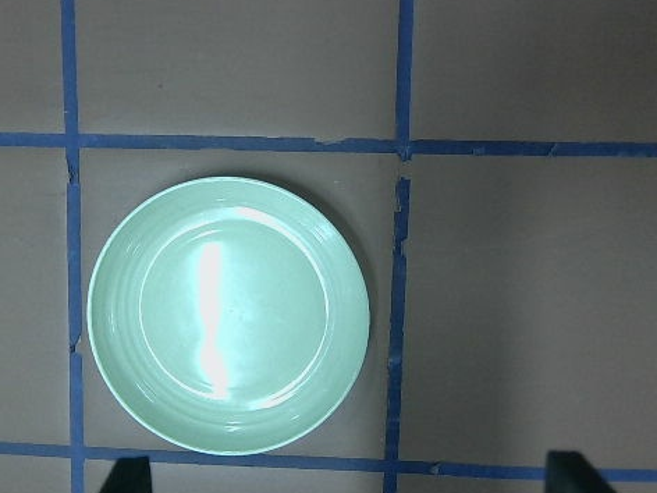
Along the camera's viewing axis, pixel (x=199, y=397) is 48.9 cm out.
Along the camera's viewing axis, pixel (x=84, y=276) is 48.0 cm out.
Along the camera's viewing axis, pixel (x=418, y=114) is 46.3 cm out.
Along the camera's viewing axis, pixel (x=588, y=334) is 48.5 cm out.
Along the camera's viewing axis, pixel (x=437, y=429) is 49.6 cm out.
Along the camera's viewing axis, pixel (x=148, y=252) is 47.1 cm out.
